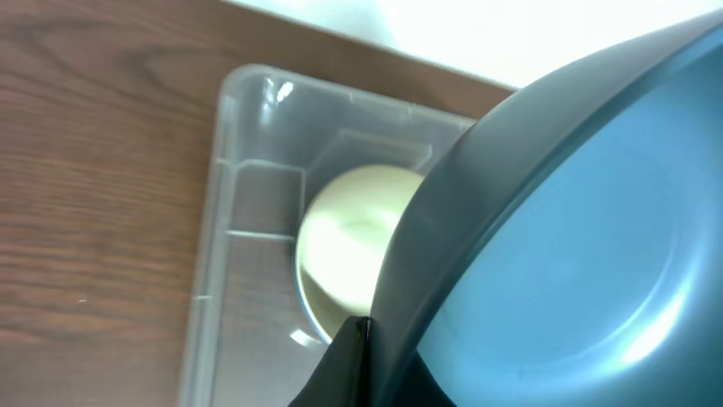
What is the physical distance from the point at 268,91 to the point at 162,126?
0.499 feet

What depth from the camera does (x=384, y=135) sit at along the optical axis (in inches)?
12.34

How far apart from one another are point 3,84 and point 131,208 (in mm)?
140

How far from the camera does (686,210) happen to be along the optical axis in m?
0.124

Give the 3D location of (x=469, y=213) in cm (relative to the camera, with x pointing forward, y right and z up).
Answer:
(6.1, 1.8, -0.1)

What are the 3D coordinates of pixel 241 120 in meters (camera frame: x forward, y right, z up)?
(0.244, -0.082, 0.056)

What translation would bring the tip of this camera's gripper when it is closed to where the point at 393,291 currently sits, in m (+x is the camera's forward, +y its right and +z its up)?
(-0.021, 0.007, 0.016)

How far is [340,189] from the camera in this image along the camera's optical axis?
31.6cm

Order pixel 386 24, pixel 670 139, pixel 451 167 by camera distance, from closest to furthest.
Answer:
pixel 451 167 → pixel 670 139 → pixel 386 24

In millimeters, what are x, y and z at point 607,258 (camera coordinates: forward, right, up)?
(127, 85, -19)

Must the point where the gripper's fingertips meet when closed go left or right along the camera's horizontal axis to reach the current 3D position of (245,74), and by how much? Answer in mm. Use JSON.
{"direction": "left", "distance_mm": 77}

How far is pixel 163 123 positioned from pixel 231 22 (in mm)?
144

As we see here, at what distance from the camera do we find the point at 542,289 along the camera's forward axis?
128mm

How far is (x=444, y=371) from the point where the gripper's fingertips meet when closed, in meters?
0.047

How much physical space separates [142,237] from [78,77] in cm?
15.6

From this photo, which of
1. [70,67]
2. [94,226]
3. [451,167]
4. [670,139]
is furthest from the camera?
[70,67]

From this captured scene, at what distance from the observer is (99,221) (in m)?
0.300

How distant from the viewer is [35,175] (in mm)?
290

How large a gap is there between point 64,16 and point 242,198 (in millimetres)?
228

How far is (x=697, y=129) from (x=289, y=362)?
32.4 centimetres

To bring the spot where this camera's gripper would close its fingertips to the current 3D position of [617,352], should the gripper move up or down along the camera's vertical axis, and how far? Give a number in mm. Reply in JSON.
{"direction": "down", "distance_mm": 25}

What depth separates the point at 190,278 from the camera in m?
0.317

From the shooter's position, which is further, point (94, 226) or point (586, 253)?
point (94, 226)

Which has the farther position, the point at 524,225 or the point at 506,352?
the point at 506,352

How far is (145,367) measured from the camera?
28.6 centimetres

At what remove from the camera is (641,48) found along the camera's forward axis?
2.40 inches

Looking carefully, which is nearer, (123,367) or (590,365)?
(590,365)
